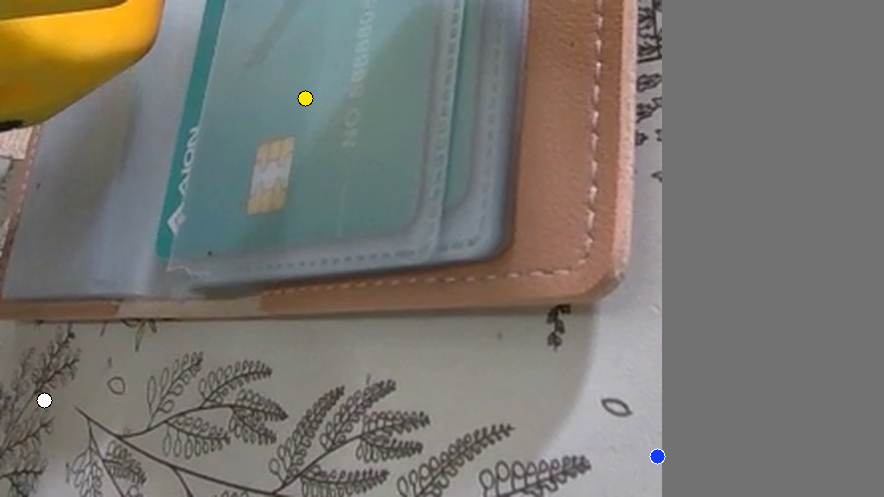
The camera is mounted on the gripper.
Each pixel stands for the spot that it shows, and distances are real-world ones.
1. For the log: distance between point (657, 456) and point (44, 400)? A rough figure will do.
About 134 mm
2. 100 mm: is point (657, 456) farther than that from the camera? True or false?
False
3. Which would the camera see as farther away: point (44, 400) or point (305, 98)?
Point (44, 400)
